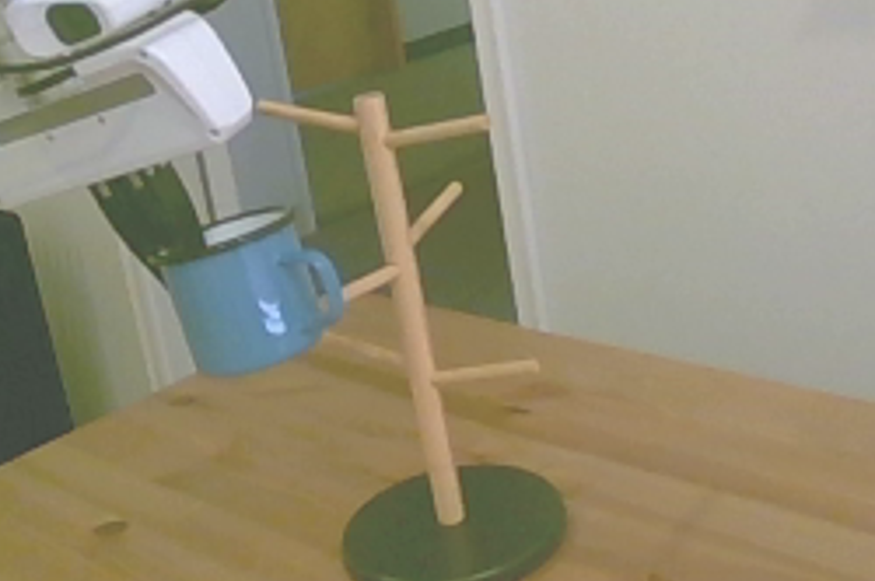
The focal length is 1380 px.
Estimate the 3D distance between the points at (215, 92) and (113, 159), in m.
0.086
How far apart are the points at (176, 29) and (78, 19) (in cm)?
5.0
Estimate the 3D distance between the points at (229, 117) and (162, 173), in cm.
7.8
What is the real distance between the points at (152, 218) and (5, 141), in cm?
10.0
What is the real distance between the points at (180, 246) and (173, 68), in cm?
13.2
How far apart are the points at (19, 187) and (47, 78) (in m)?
0.099
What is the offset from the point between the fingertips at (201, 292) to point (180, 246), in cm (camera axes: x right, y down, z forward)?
-0.6, -3.0, -2.5
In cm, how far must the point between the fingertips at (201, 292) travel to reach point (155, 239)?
4.7
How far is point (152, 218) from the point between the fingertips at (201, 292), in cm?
6.0
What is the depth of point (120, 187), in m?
0.814
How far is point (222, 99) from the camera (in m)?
0.757
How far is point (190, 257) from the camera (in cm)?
82.8
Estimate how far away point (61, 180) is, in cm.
81.7
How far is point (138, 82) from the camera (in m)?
0.761
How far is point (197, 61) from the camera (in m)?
0.751
